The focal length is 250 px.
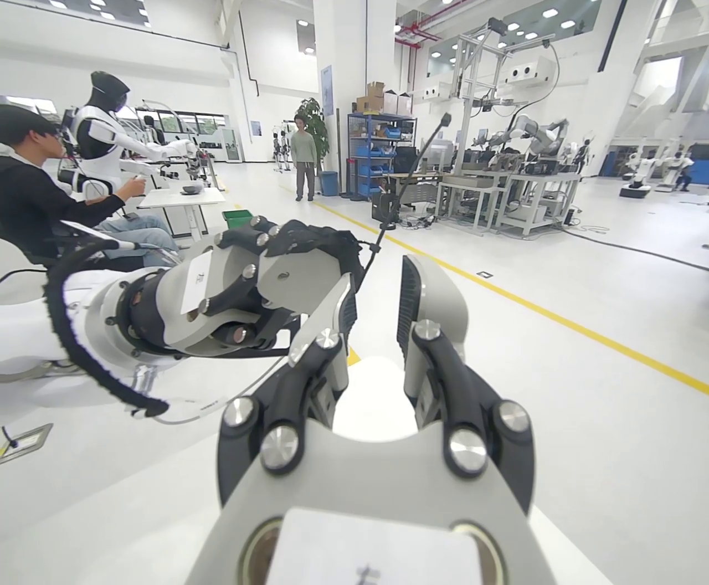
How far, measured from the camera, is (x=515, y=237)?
136.97 inches

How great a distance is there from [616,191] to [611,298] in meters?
5.361

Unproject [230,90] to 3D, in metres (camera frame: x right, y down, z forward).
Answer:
(-3.471, -4.382, 5.915)

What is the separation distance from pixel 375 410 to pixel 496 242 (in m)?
3.318

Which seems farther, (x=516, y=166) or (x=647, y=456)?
(x=516, y=166)

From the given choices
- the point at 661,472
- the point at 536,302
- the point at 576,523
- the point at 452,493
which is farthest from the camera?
the point at 536,302

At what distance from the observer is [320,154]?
5.026 metres

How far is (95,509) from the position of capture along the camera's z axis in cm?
31.8

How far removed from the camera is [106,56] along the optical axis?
4713mm

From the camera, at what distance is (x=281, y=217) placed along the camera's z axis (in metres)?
3.796

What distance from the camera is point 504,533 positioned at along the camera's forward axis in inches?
1.80

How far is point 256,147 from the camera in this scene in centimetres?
644.5

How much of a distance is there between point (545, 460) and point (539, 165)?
3.491 meters

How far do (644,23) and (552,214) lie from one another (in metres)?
3.987

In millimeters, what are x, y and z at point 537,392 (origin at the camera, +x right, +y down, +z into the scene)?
(846, 623, 1294)

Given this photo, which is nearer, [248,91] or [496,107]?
[496,107]

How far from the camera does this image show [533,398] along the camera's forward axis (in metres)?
1.266

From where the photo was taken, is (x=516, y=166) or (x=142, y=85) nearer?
(x=516, y=166)

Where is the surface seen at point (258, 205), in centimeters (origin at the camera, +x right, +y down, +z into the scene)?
(-206.7, -120.5, 433.3)

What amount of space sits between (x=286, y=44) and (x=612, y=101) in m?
7.131

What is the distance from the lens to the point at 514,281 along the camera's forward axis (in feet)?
7.733

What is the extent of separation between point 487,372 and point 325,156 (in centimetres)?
512.7

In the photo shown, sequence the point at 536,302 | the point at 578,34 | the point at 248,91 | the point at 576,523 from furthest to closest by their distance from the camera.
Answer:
the point at 248,91
the point at 578,34
the point at 536,302
the point at 576,523
